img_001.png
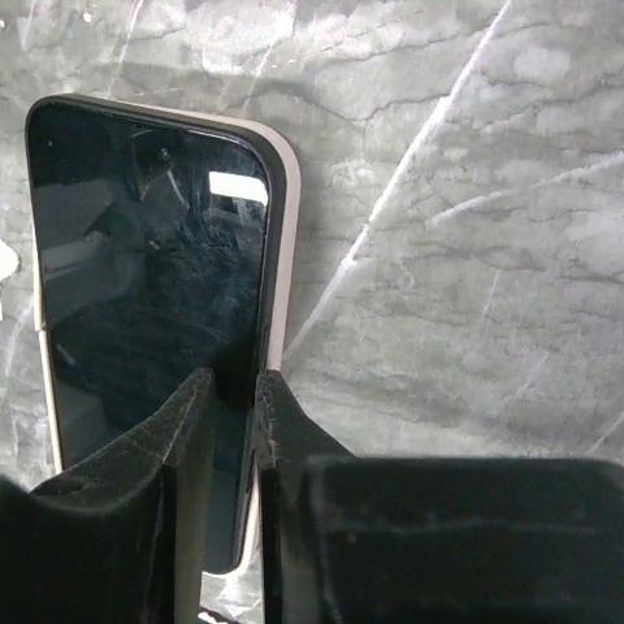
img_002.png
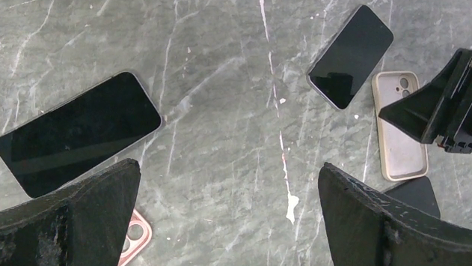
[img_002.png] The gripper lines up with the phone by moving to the left.
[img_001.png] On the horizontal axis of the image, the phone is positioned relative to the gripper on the left.
